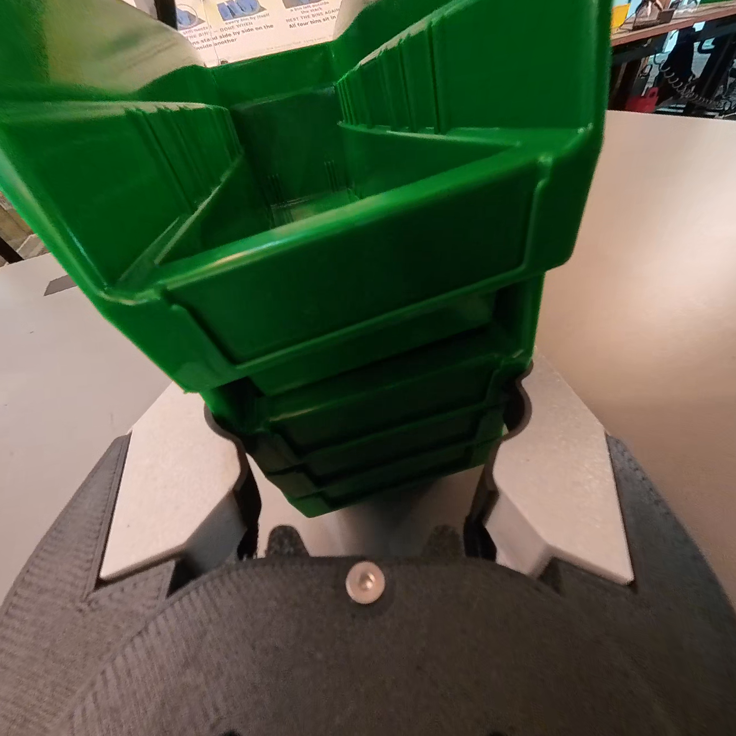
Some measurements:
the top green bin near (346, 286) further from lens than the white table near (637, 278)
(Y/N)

N

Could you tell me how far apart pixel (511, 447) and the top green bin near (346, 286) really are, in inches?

2.2in

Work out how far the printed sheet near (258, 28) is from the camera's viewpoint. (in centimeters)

31.7cm

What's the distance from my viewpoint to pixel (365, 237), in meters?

0.061m

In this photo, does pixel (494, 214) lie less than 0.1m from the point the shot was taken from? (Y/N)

Y

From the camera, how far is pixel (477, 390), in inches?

4.2in

